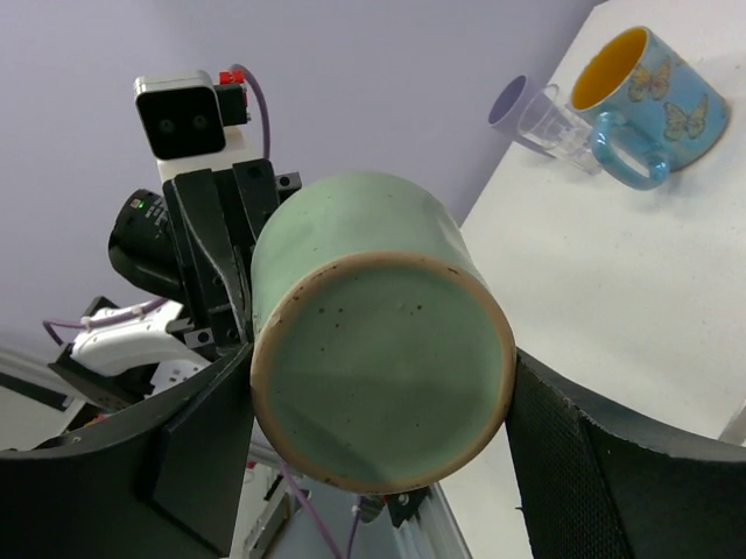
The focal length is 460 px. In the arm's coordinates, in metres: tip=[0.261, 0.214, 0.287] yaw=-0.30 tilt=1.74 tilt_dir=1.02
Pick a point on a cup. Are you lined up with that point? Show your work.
Cup: pixel (385, 361)
Where the gripper would land if it went straight down: (378, 341)
Gap right in the image: about 0.015 m
Gap up in the image: about -0.028 m
Image right, in the arm's axes = (cos(yaw), sin(yaw)) = (cos(-0.30), sin(-0.30)) = (0.955, -0.296)
Image up, in the arm's axes = (-sin(yaw), cos(yaw)) = (0.296, 0.955)
Move = gap right * image right + gap up * image up = 0.015 * (0.955, -0.296) + (-0.028) * (0.296, 0.955) = (0.006, -0.031) m
Goal = tip + move = (0.261, 0.214) + (0.006, -0.031) = (0.267, 0.183) m
Length of the move = sqrt(0.006^2 + (-0.031)^2) = 0.032 m
Lined up (within 0.02 m)? 0.032 >= 0.02, so no
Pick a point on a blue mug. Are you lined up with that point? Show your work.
Blue mug: pixel (644, 99)
Where the gripper would land if it went straight down: (378, 341)
Gap right in the image: about 0.139 m
Gap up in the image: about 0.293 m
Image right, in the arm's axes = (cos(yaw), sin(yaw)) = (cos(-0.30), sin(-0.30)) = (0.955, -0.296)
Image up, in the arm's axes = (-sin(yaw), cos(yaw)) = (0.296, 0.955)
Move = gap right * image right + gap up * image up = 0.139 * (0.955, -0.296) + 0.293 * (0.296, 0.955) = (0.219, 0.239) m
Goal = tip + move = (0.261, 0.214) + (0.219, 0.239) = (0.480, 0.453) m
Length of the move = sqrt(0.219^2 + 0.239^2) = 0.324 m
Lined up (within 0.02 m)? 0.324 >= 0.02, so no
